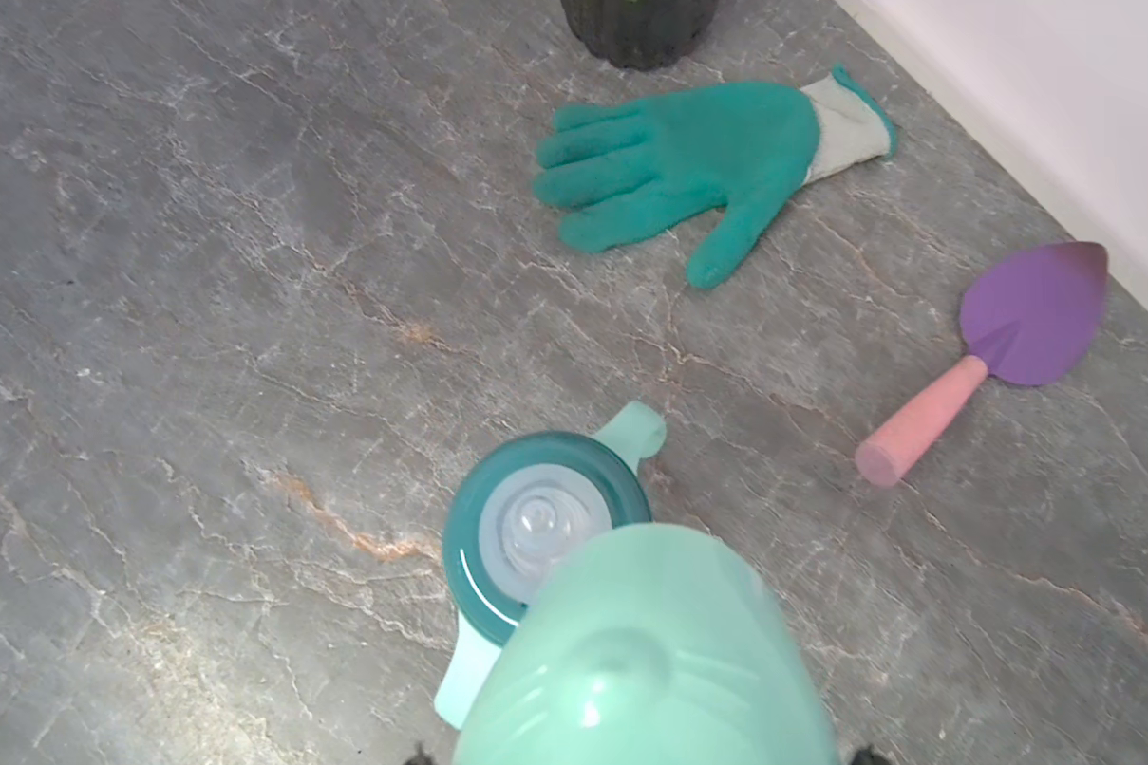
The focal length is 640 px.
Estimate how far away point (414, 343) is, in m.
0.361
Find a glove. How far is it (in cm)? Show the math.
Pixel: (646, 161)
Opposite edges: (703, 87), (730, 274)
Span in the image = √((730 - 703)² + (274 - 87)²) = 189 px
Physical span ≈ 12.1 cm
Depth = focal length · physical span / span in the image = 640 · 12.1 / 189 = 41.0 cm
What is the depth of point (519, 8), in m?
0.424
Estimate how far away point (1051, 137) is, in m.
0.400
